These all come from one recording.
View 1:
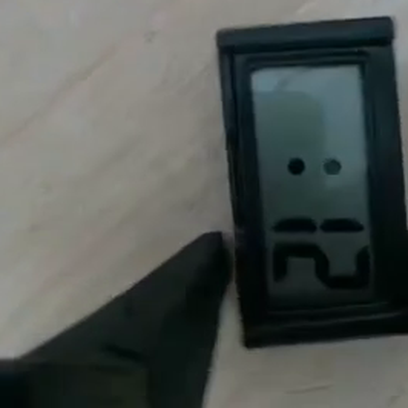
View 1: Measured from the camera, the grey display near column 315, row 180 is 9.2 cm away.
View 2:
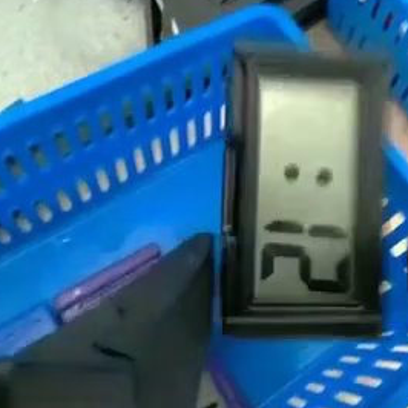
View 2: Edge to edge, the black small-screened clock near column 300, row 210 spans 2.9 cm.
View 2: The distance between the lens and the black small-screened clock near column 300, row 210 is 9.7 cm.
